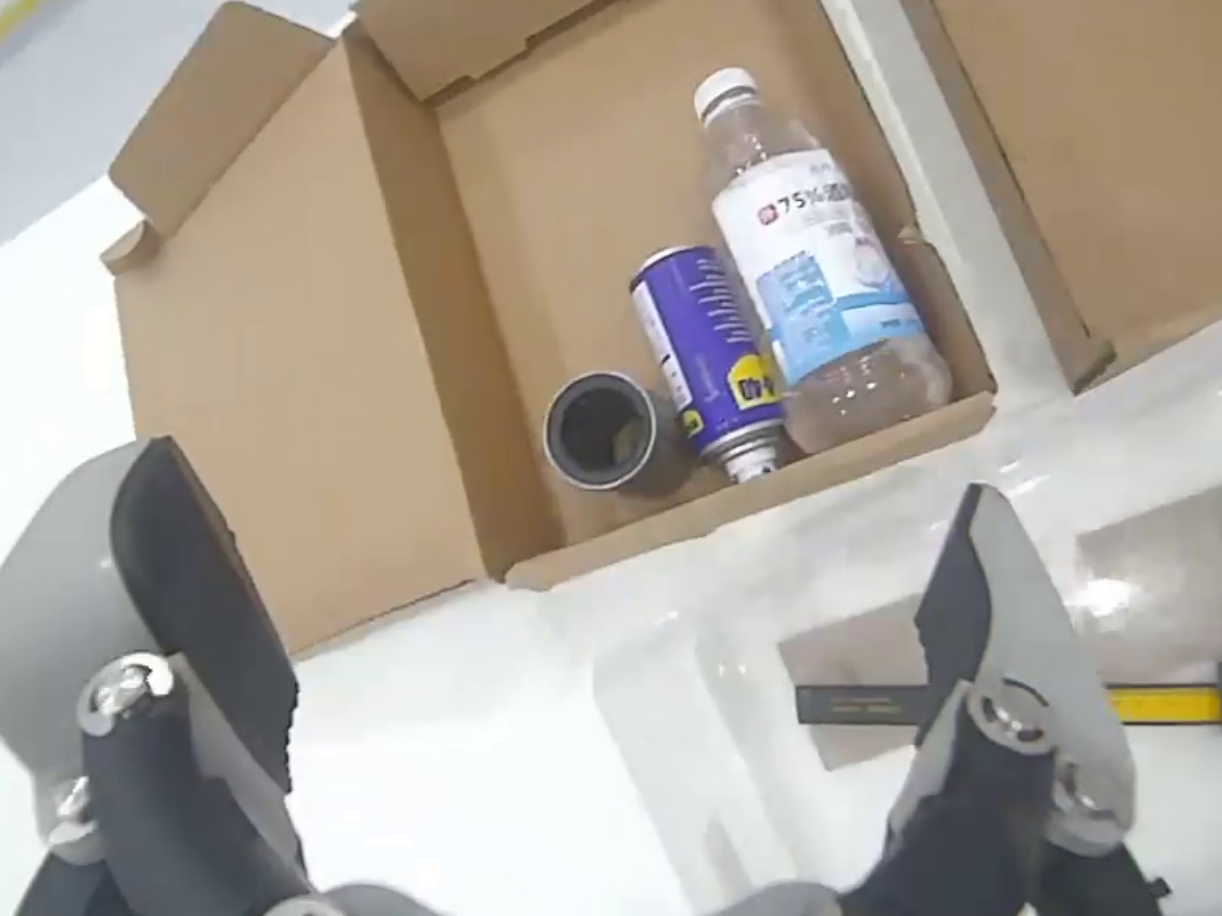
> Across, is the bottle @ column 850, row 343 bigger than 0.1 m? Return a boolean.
false
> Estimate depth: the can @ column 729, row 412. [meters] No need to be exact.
0.32 m
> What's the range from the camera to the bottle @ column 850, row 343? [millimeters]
287 mm
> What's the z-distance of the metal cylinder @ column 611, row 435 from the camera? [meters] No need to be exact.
0.34 m
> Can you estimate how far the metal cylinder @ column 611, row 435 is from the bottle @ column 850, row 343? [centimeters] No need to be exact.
11 cm
